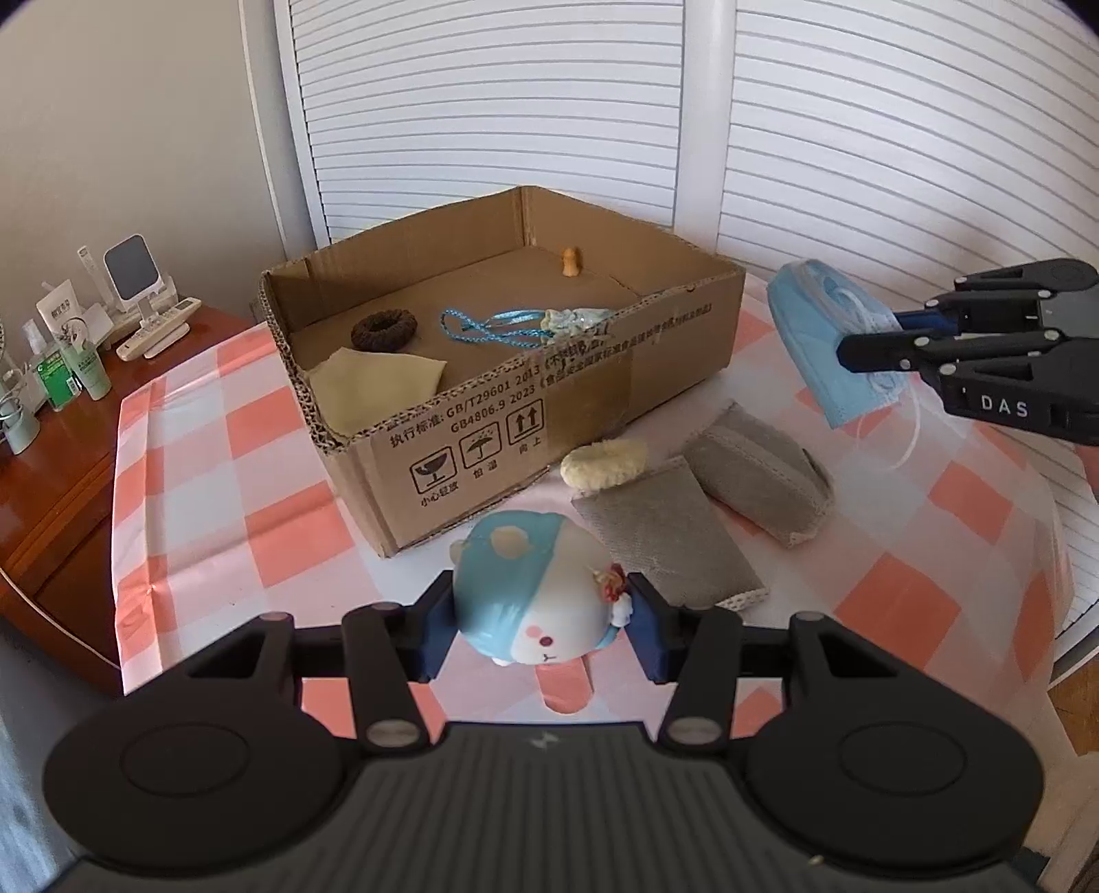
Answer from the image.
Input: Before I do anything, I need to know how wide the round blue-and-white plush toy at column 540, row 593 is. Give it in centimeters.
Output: 4.2
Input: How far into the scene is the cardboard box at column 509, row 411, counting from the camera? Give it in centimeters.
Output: 22.0
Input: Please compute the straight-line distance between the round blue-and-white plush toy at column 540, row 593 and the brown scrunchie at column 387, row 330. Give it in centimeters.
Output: 26.0
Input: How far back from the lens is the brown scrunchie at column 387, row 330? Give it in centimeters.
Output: 32.4
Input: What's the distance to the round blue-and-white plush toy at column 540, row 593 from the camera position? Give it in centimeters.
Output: 11.6
